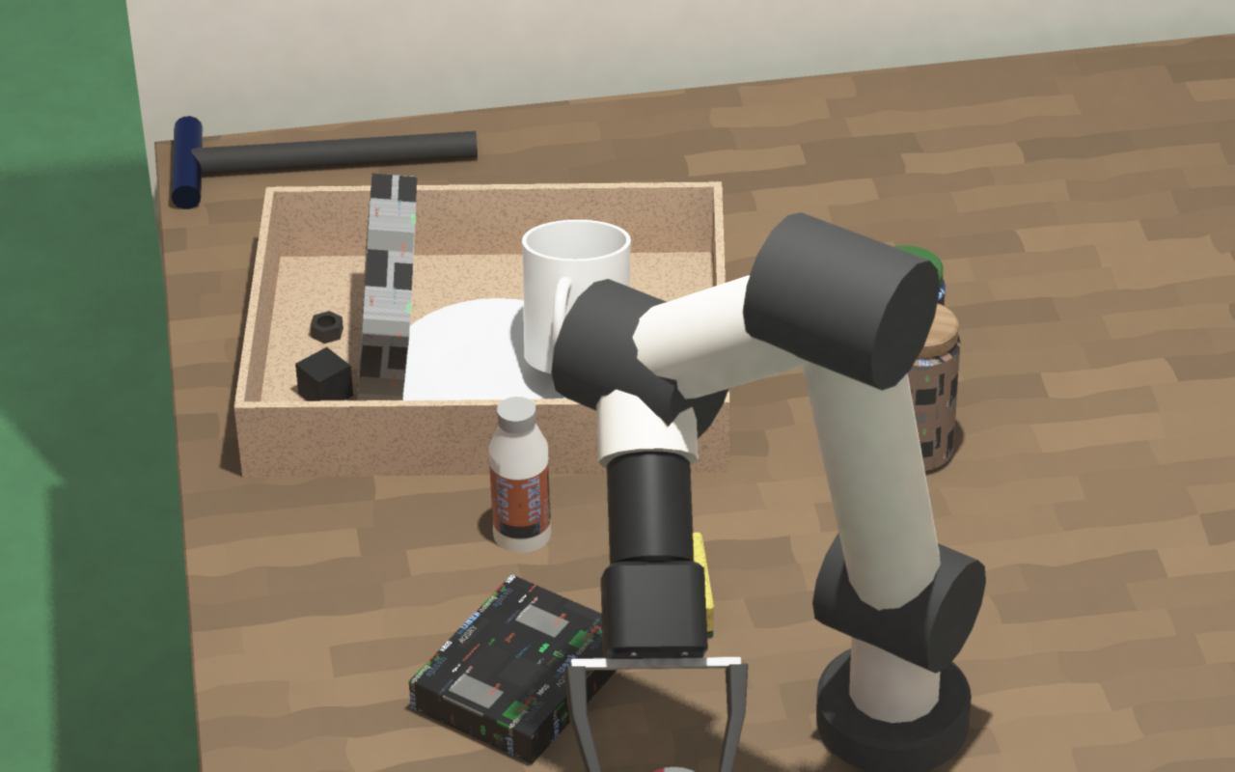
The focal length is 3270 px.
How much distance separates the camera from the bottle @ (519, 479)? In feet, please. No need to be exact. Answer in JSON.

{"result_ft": 8}

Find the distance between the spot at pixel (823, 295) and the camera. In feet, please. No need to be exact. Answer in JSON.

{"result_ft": 7}

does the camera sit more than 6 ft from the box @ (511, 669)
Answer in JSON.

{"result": true}

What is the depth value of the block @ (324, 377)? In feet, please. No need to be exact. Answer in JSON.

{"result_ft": 9}

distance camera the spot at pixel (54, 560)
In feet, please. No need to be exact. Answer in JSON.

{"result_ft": 12}

